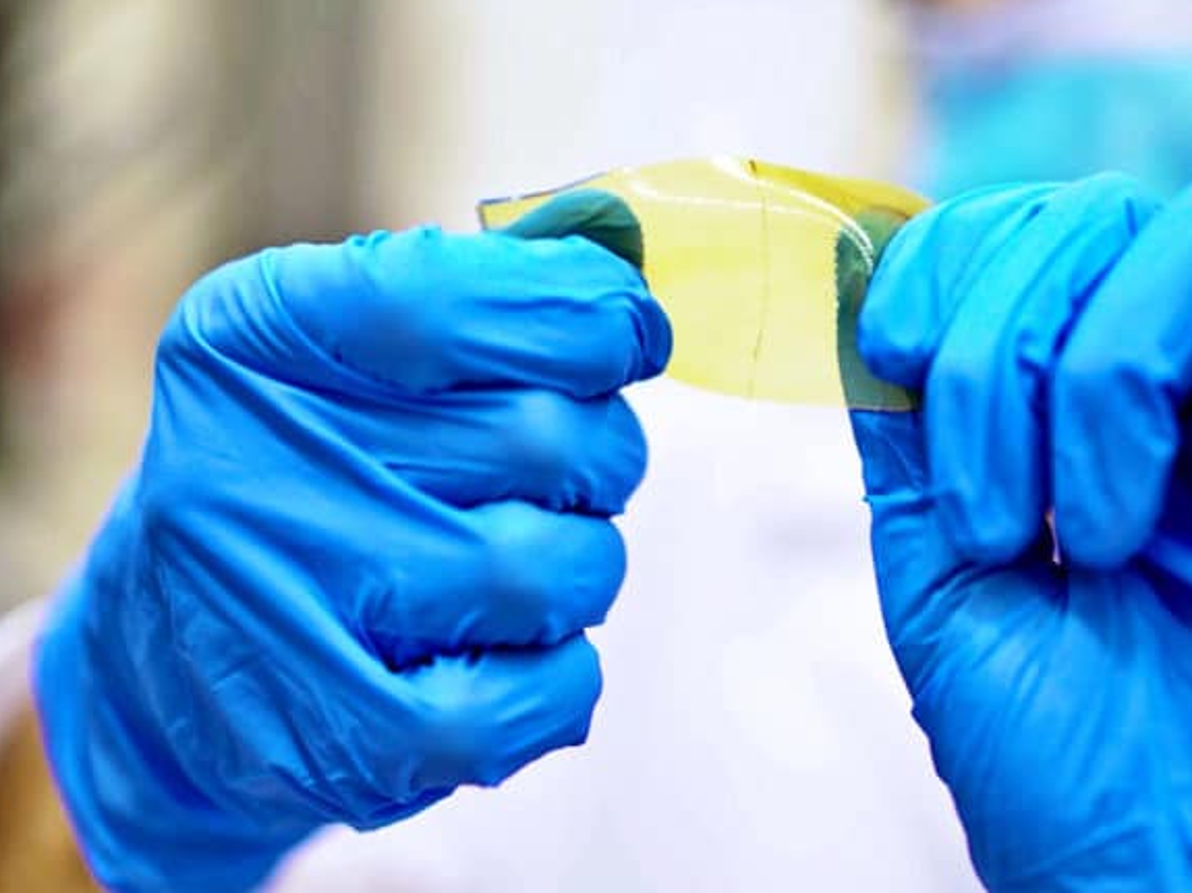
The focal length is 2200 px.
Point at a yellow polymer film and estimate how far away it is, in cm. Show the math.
Location: (757, 270)
Edges: (492, 199), (911, 394)
Span in pixels = √((911 - 492)² + (394 - 199)²) = 462 px
Real span ≈ 7.2 cm
Distance from the camera = focal length · real span / span in pixels = 2200 · 7.2 / 462 = 34.3 cm
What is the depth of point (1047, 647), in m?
0.316
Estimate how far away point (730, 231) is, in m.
0.342
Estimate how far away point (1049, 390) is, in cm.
30.9
